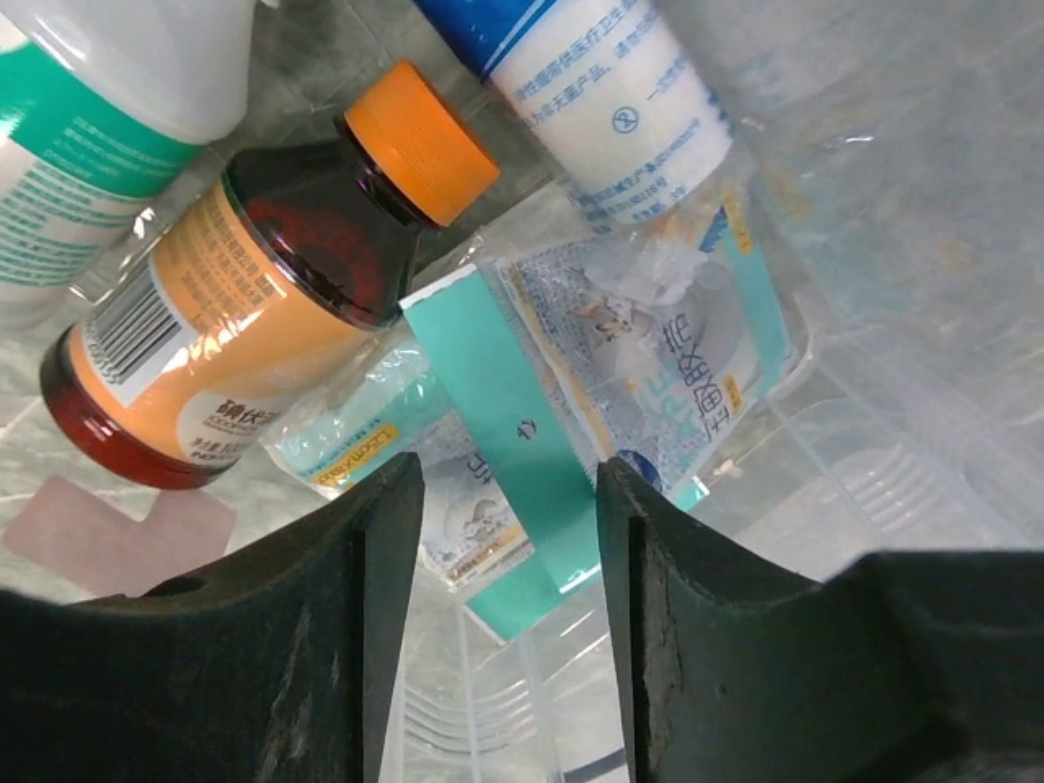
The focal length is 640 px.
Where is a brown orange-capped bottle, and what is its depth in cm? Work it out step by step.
Position in the image: (284, 268)
Opposite edges: (79, 447), (454, 115)
Span in pixels = √((454 − 79)² + (447 − 115)²) = 501 px
Physical span ≈ 9.8 cm
Depth = focal length × physical span / span in pixels = 640 × 9.8 / 501 = 12.5 cm
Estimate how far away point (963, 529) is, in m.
0.14
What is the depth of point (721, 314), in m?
0.17
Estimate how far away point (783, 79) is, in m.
0.16
